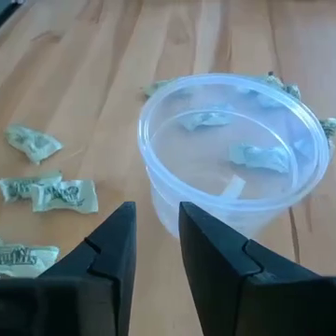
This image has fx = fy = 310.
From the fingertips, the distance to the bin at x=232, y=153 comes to 7 inches.
